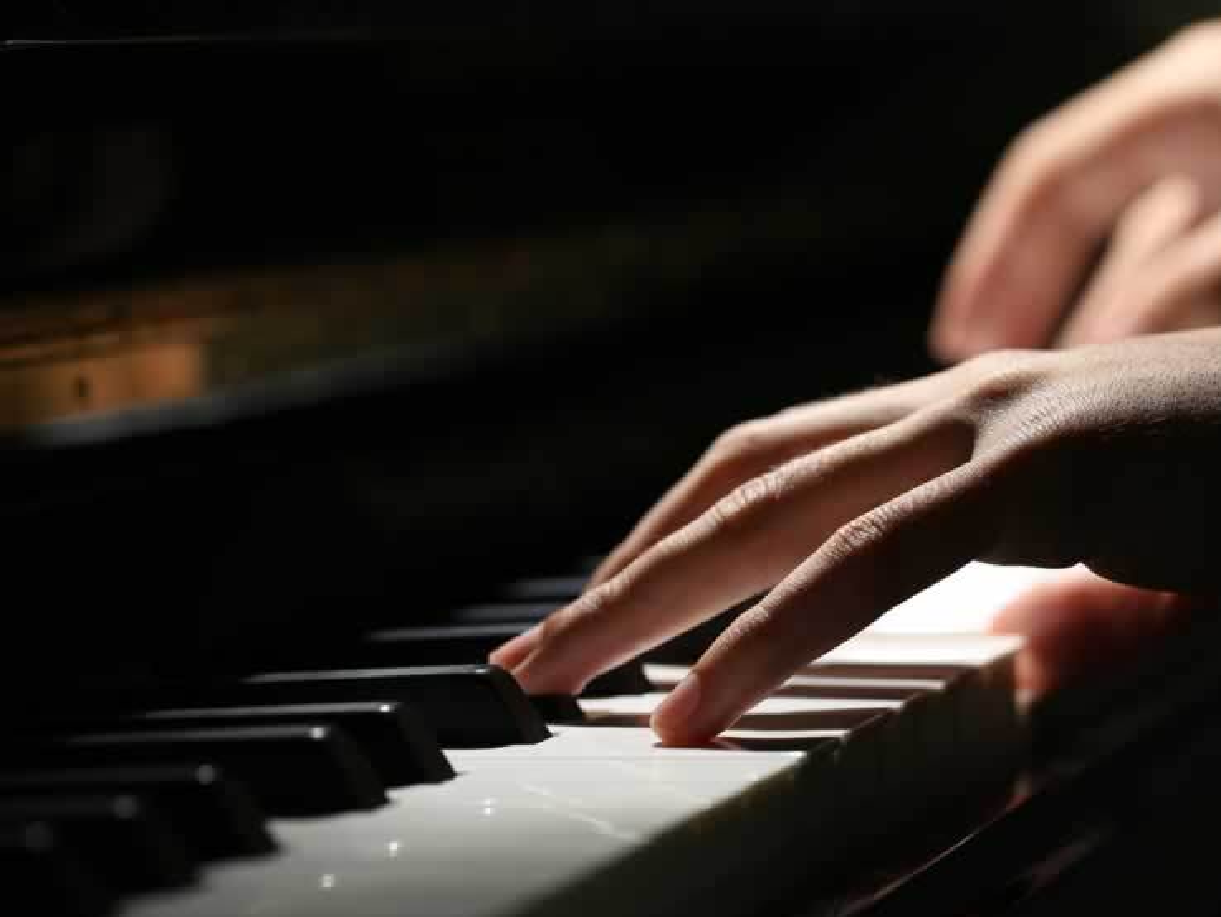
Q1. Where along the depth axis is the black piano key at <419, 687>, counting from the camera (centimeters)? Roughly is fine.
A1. Maybe 56 cm.

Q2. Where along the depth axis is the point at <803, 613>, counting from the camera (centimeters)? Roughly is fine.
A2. Maybe 55 cm.

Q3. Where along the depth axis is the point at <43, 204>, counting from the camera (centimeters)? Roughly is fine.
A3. Maybe 68 cm.

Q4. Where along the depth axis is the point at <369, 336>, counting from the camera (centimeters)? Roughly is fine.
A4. Maybe 76 cm.

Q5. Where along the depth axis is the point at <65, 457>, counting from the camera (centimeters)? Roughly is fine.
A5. Maybe 65 cm.

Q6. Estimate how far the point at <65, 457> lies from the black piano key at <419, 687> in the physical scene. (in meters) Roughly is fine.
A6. Just about 0.13 m.

